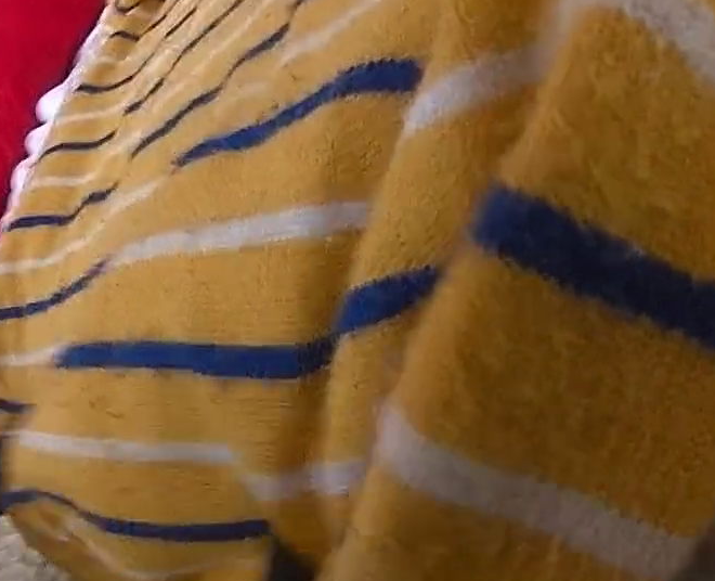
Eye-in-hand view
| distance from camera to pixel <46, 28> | 593 mm |
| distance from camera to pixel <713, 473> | 55 mm |
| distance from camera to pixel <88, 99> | 303 mm |
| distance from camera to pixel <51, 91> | 595 mm |
